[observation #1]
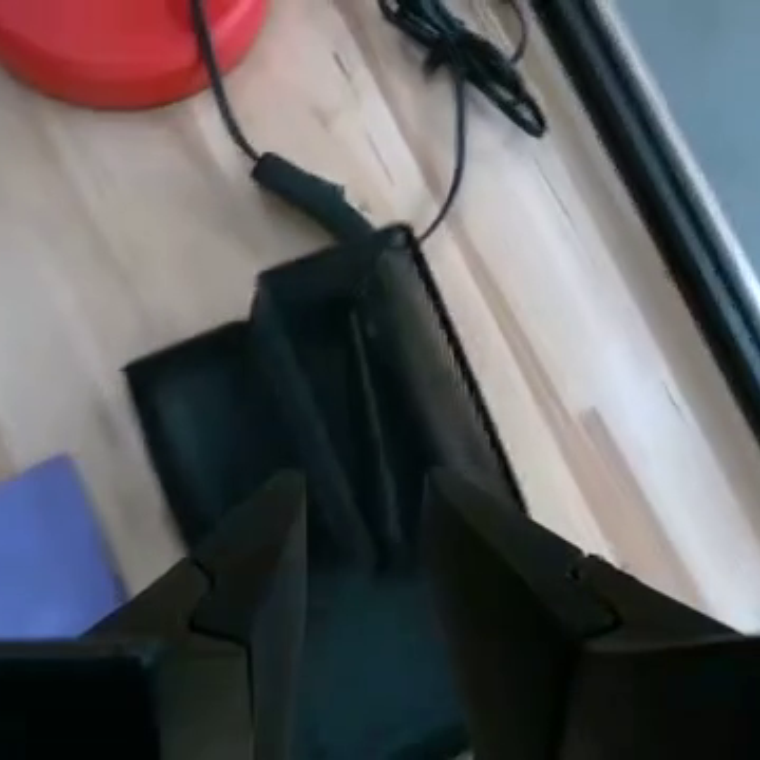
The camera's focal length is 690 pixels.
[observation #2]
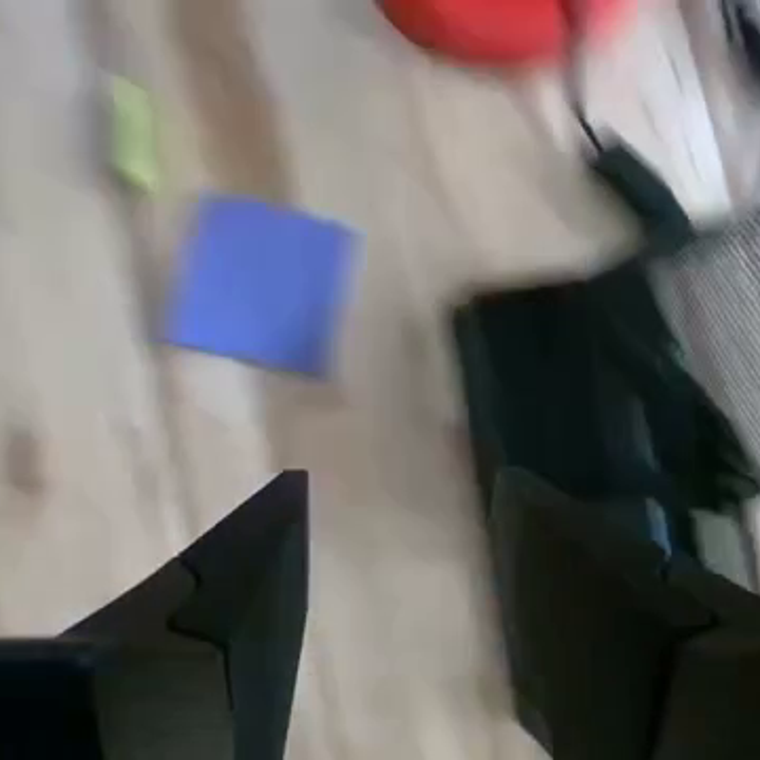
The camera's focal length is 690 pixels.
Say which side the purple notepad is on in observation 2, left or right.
left
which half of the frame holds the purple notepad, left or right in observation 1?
left
